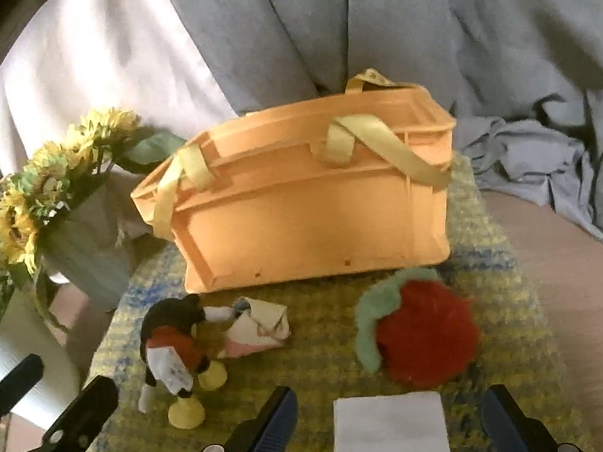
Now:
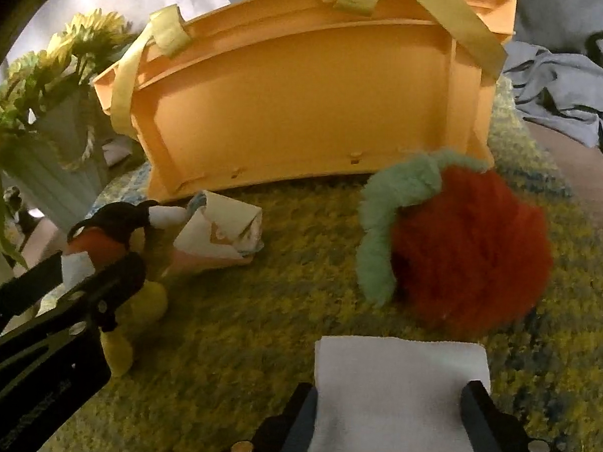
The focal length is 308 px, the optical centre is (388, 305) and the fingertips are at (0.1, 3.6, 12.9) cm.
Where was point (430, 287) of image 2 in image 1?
[400, 362]
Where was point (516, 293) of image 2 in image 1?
[454, 361]
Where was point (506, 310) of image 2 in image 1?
[448, 371]
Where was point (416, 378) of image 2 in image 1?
[397, 417]
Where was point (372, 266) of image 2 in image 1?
[365, 350]
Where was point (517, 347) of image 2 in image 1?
[462, 389]
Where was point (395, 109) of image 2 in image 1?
[372, 225]
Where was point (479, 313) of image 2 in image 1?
[431, 375]
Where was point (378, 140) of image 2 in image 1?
[363, 248]
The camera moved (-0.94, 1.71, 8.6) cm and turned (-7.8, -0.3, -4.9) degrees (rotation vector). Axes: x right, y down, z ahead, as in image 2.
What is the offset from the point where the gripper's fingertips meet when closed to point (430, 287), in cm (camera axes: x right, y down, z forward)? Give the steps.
In image 1: (400, 362)
Lens distortion: small
With the camera's turn undone = (400, 362) rotated by (7.8, 0.3, 4.9) degrees = (398, 320)
Parallax in y = 320 - 287 = 33 px
Pixels from centre = 320 - 305 = 15 px
Depth = (focal length × move down - pixels from centre × move ahead) / parallax = (308 × 1.71 - 15 × 8.6) / 33 = (526.68 - 129) / 33 = 397.68 / 33 = 12.1 cm
Right of the camera = (x - centre x) × depth / focal length = (430 - 388) × 12.1 / 308 = 1.6 cm
Down from the camera = (y - centre y) × depth / focal length = (287 - 305) × 12.1 / 308 = -0.7 cm
Offset = (right, down, depth) - fingertips = (1.6, -0.7, 12.1) - (0.1, 3.6, 12.9) = (1.5, -4.3, -0.8) cm
Would the fingertips close on that exact spot? no
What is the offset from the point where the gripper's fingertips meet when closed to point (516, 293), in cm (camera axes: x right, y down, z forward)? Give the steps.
In image 1: (454, 361)
Lens distortion: too large to triangulate
Depth by eye ≈ 11.0 cm
Right of the camera ≈ 4.9 cm
Down from the camera ≈ -0.5 cm
Offset = (right, down, depth) - fingertips = (4.9, -0.5, 11.0) - (0.1, 3.6, 12.9) = (4.8, -4.1, -1.9) cm
Would the fingertips close on that exact spot? no
